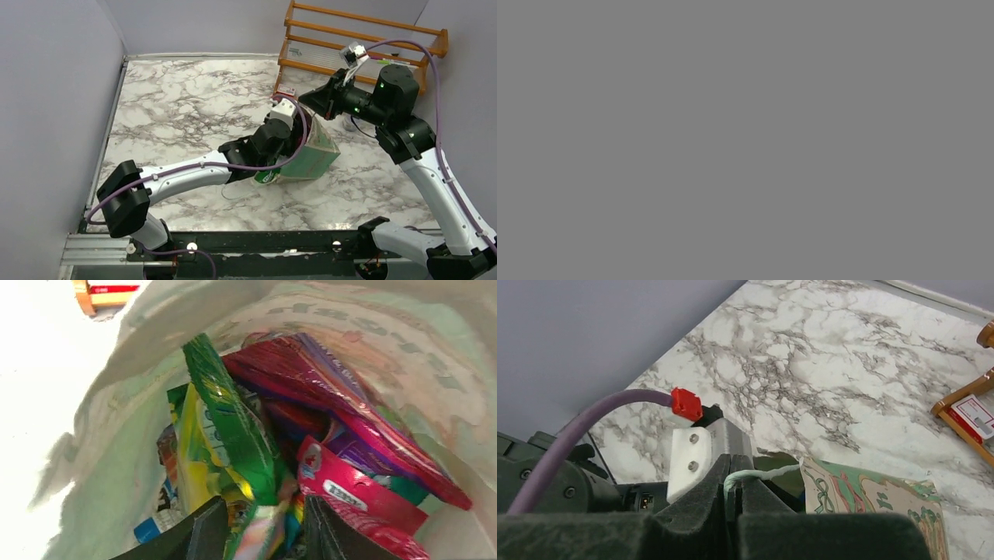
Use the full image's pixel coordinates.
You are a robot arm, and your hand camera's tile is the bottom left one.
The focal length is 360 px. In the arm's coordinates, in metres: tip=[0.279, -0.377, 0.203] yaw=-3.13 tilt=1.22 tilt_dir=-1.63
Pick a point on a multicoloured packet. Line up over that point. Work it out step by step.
Multicoloured packet: at (261, 540)
Spot straight below the gripper: (265, 503)
Gap right in the picture ≈ -0.001 m
Gap up in the picture ≈ -0.015 m
Picture right, in the arm's axes = (cos(yaw), sin(yaw)) = (cos(-3.13), sin(-3.13)) = (-1.000, -0.012)
Picture up, in the arm's axes = (-sin(yaw), cos(yaw)) = (0.012, -1.000)
Move = gap right · picture right + gap up · picture up = -0.001 · (-1.000, -0.012) + (-0.015) · (0.012, -1.000) = (0.001, 0.015) m
Goal = tip + move = (0.279, -0.377) + (0.001, 0.015) = (0.280, -0.362) m
Length of the move = √(0.001² + 0.015²) = 0.015 m
Lined up already (within 0.02 m)? 0.015 < 0.02, so yes
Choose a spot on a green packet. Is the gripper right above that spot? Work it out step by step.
Green packet: at (229, 431)
Spot straight below the gripper: (265, 503)
Gap right in the picture ≈ -0.016 m
Gap up in the picture ≈ 0.026 m
Picture right, in the arm's axes = (cos(yaw), sin(yaw)) = (cos(-3.13), sin(-3.13)) = (-1.000, -0.012)
Picture up, in the arm's axes = (-sin(yaw), cos(yaw)) = (0.012, -1.000)
Move = gap right · picture right + gap up · picture up = -0.016 · (-1.000, -0.012) + 0.026 · (0.012, -1.000) = (0.016, -0.026) m
Goal = tip + move = (0.279, -0.377) + (0.016, -0.026) = (0.295, -0.403) m
Length of the move = √(0.016² + (-0.026)²) = 0.031 m
Lined up (within 0.02 m)? 0.031 ≥ 0.02, so no
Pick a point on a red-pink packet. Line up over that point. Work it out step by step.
Red-pink packet: at (369, 499)
Spot straight below the gripper: (265, 503)
Gap right in the picture ≈ 0.048 m
Gap up in the picture ≈ 0.003 m
Picture right, in the arm's axes = (cos(yaw), sin(yaw)) = (cos(-3.13), sin(-3.13)) = (-1.000, -0.012)
Picture up, in the arm's axes = (-sin(yaw), cos(yaw)) = (0.012, -1.000)
Move = gap right · picture right + gap up · picture up = 0.048 · (-1.000, -0.012) + 0.003 · (0.012, -1.000) = (-0.048, -0.004) m
Goal = tip + move = (0.279, -0.377) + (-0.048, -0.004) = (0.231, -0.381) m
Length of the move = √((-0.048)² + (-0.004)²) = 0.048 m
Lined up already (within 0.02 m)? 0.048 ≥ 0.02, so no
